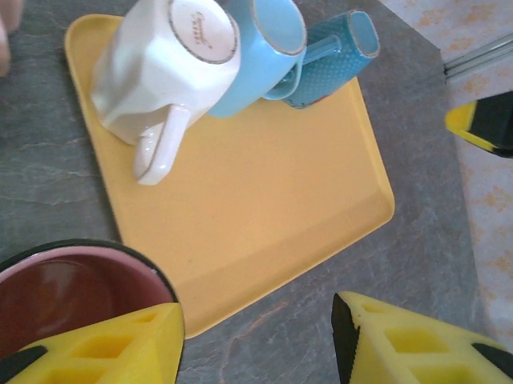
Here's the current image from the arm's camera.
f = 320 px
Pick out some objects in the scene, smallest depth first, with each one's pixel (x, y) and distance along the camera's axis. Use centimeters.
white mug: [167, 62], 17.4 cm
pink bowl: [51, 289], 20.7 cm
light blue mug: [273, 36], 23.2 cm
blue dotted mug: [340, 46], 30.5 cm
yellow tray: [255, 199], 32.6 cm

